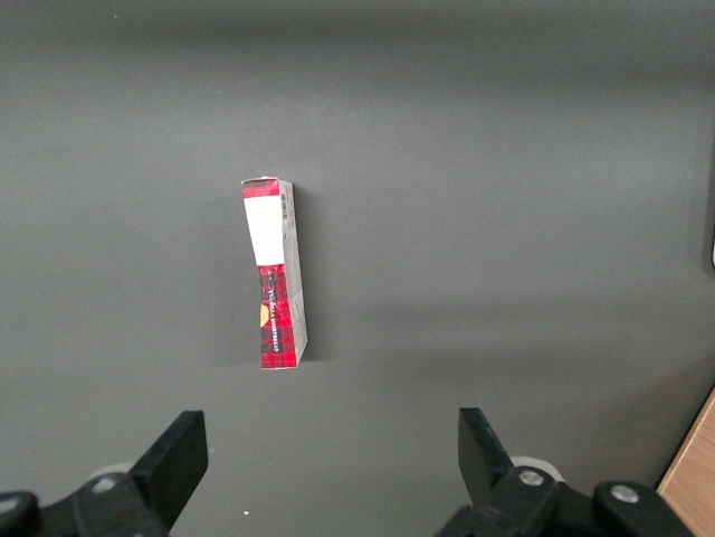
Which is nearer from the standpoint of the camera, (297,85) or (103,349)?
(297,85)

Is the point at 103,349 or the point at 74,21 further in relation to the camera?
the point at 103,349

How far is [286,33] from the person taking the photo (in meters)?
0.486

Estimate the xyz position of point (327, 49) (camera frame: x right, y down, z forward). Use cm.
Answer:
(-3.7, -25.4, 48.9)

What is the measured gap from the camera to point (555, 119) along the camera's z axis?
0.502m

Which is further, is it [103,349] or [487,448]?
[103,349]

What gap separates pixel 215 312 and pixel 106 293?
5.36 inches

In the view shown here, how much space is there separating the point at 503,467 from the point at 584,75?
20.71 inches

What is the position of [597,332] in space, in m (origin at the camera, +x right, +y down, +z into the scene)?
(0.302, 0.074, 0.550)

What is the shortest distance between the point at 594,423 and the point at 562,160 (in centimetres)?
34.8

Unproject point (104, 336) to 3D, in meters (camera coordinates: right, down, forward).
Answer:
(-0.327, 0.079, 0.550)

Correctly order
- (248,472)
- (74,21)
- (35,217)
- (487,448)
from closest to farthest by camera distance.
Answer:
(487,448), (74,21), (35,217), (248,472)

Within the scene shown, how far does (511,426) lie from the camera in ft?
1.919

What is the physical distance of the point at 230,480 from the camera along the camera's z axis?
1.946 ft

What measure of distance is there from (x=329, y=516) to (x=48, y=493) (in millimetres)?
401

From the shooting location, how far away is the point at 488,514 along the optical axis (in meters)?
0.083

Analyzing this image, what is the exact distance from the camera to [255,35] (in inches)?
19.18

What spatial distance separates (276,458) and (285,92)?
1.532 ft

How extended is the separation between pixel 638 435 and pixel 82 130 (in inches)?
31.65

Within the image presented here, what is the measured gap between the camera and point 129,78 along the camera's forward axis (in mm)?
494

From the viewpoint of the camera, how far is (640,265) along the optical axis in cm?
53.5

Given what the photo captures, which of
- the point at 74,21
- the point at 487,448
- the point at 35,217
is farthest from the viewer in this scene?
the point at 35,217

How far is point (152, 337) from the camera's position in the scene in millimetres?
551
